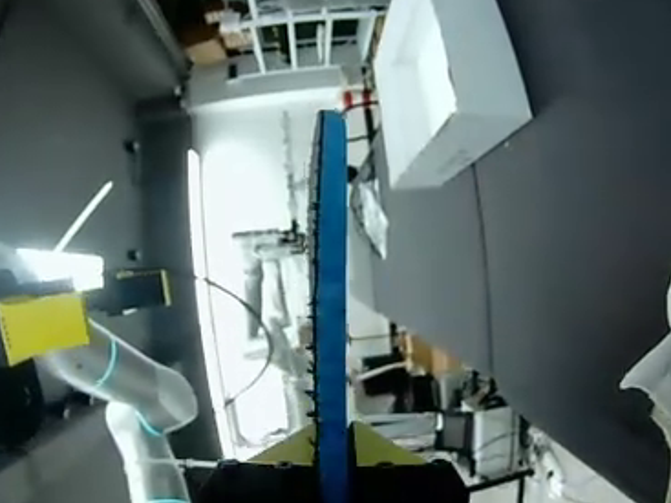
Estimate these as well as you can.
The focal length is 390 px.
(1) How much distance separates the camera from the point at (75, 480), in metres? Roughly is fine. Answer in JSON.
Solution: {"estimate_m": 2.23}
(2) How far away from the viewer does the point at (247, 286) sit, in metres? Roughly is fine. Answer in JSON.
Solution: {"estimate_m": 1.69}
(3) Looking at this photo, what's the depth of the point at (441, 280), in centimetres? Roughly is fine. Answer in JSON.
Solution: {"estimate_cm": 82}
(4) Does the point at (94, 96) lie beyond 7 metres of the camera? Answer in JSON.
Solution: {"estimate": false}
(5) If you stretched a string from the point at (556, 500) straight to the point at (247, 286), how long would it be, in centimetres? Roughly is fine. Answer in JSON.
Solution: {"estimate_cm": 183}
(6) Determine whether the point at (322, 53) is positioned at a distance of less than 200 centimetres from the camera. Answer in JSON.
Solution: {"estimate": false}
